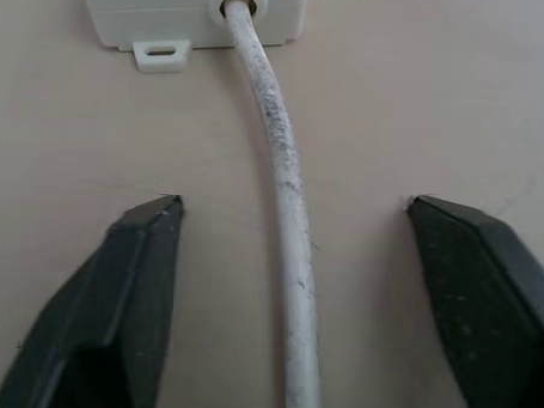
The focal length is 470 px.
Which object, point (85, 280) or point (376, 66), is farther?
point (376, 66)

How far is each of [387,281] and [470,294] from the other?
0.061ft

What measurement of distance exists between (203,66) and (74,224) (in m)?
0.052

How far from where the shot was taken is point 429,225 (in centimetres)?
9.7

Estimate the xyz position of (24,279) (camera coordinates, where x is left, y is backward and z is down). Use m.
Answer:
(0.049, -0.092, 0.015)

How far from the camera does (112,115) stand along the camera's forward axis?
11.2 centimetres

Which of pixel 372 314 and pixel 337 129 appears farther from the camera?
pixel 337 129

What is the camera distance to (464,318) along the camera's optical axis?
0.081 metres

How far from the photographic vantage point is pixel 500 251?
7.3cm

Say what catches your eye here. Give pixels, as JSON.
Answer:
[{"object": "thin white cord", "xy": [280, 200]}]

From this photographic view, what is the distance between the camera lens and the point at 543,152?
4.48 inches

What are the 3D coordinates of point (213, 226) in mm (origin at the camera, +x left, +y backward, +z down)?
(12, -99, 5)

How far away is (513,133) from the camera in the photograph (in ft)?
0.381

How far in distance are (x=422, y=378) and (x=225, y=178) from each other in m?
0.055

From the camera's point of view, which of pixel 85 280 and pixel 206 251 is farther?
pixel 206 251

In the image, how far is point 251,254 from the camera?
0.096 metres

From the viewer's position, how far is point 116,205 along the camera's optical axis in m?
0.100

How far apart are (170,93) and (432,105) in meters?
0.065
